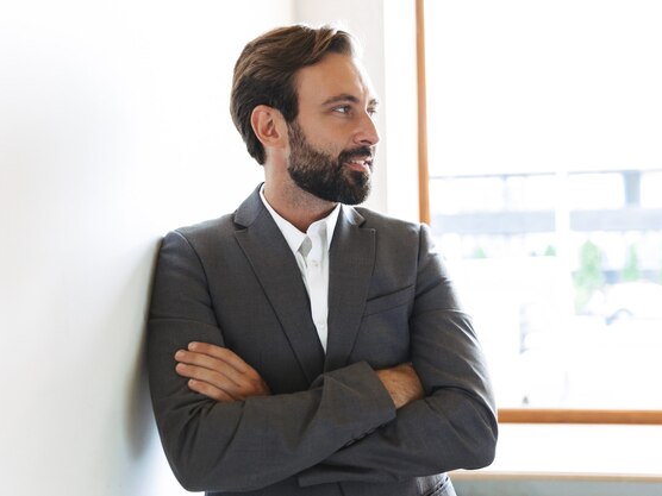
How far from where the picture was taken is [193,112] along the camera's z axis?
2.03 metres

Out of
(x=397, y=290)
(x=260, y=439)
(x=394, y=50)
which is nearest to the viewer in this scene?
(x=260, y=439)

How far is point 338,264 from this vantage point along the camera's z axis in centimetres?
189

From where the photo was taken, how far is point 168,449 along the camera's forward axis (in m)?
1.65

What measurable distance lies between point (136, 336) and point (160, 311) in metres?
0.07

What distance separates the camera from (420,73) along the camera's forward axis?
3400 mm

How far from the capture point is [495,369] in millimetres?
3402

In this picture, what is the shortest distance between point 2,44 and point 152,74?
0.61 m

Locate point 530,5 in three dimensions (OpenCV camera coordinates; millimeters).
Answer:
(689, -840, 3341)

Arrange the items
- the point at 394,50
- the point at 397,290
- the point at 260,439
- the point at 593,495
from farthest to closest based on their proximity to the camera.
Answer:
the point at 394,50 → the point at 593,495 → the point at 397,290 → the point at 260,439

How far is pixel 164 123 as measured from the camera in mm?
1847

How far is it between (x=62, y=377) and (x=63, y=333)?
0.20ft

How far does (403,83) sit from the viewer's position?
128 inches

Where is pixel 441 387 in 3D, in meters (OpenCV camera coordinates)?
(0.21, 0.26, 1.80)

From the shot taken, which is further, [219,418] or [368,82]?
[368,82]

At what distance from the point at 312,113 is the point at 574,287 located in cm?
176

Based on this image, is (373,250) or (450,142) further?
(450,142)

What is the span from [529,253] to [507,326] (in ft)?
0.87

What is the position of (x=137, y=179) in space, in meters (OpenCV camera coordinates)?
(-0.34, -0.12, 1.70)

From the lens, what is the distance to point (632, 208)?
11.0 feet

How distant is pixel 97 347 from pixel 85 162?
0.29 meters

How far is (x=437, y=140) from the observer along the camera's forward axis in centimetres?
343

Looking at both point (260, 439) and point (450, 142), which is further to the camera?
point (450, 142)
